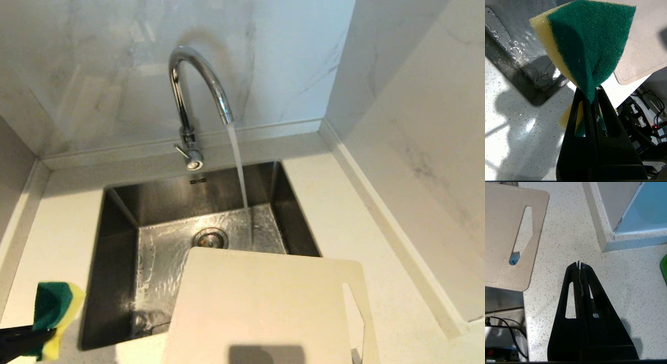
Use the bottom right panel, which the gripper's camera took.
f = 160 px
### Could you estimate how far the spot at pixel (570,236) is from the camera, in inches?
~13.2 in

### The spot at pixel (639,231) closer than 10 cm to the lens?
No

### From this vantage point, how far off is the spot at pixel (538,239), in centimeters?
~33.0 cm

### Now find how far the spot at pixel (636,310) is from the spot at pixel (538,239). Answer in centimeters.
~23.2 cm

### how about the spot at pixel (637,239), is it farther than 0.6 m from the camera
No

